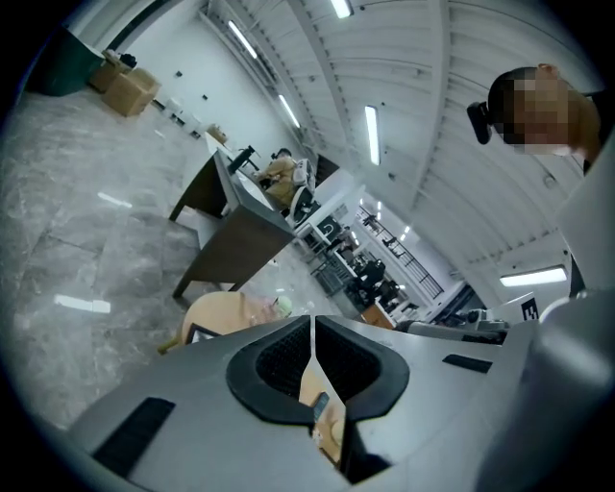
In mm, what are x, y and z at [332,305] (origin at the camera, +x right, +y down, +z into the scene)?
(414, 1197, 2752)

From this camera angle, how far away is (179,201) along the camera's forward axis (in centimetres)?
92.1

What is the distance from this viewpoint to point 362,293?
3.492m

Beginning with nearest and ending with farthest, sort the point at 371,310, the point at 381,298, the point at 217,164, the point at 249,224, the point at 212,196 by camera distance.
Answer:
1. the point at 249,224
2. the point at 217,164
3. the point at 212,196
4. the point at 371,310
5. the point at 381,298

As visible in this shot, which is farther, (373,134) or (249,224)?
(373,134)

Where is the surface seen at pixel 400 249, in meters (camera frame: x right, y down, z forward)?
(2.683, 0.138, 4.002)

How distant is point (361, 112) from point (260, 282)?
3.213 m

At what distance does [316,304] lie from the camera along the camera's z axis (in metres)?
2.270

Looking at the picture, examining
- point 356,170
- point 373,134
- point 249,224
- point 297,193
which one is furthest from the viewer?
point 356,170

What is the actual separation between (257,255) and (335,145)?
4.166m

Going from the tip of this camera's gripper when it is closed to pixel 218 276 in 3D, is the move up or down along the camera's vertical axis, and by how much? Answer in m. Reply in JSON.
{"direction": "down", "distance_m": 0.134}

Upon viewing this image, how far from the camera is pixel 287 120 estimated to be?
152.37 inches

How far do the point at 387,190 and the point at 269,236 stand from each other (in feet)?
11.882

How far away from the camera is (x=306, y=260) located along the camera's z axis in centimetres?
343.3

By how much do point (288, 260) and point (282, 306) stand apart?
218.0 centimetres

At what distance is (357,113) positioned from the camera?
2.120 m

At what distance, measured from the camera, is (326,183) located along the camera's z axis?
419.9 cm

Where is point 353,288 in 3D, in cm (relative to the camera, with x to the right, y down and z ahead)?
(107.6, 112.8, 357.4)

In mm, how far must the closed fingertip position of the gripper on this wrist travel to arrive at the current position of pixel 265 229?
667

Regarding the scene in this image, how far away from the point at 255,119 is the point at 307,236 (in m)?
3.936

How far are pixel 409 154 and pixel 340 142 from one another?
204.9 centimetres

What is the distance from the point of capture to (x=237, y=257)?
2.481ft

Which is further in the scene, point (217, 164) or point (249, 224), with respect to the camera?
point (217, 164)

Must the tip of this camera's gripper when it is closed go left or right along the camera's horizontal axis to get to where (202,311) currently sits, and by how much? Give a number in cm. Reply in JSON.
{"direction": "left", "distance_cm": 36.2}

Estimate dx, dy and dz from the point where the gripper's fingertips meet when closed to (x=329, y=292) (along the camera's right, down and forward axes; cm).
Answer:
(37.7, 97.1, 290.9)

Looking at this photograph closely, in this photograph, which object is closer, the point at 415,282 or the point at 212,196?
the point at 212,196

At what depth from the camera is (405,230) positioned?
362.2cm
